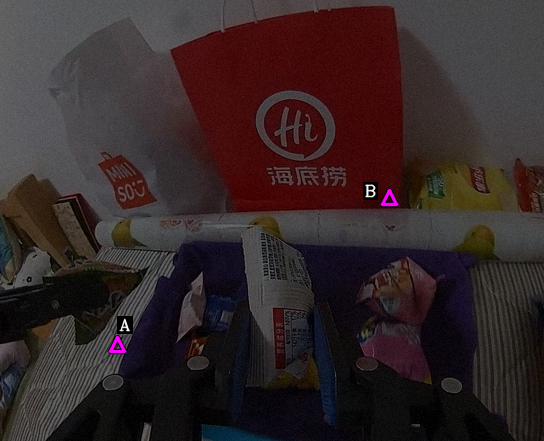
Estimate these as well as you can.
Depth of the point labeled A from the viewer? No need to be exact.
approx. 311 mm

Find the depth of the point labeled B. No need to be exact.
approx. 310 mm

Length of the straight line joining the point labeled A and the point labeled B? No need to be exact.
approx. 396 mm

